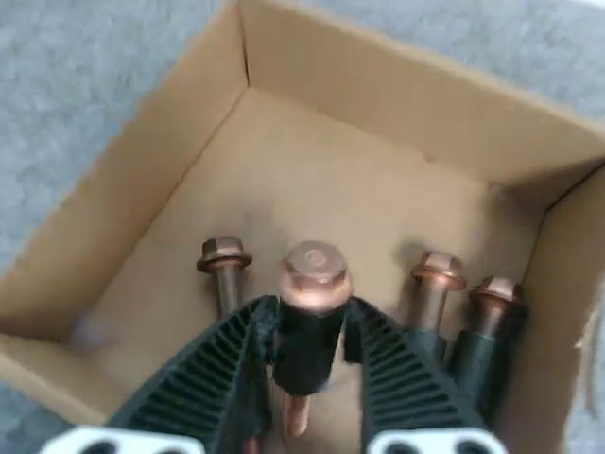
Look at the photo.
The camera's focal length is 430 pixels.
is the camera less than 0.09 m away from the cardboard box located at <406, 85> nope
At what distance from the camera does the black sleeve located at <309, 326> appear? around 0.105 m
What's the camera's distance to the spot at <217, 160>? around 0.190 m
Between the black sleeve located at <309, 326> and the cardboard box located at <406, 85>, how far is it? around 0.105 m
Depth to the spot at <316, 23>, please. around 0.158 m
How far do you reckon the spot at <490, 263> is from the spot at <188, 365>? around 0.130 m
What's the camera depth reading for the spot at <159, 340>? around 0.158 m
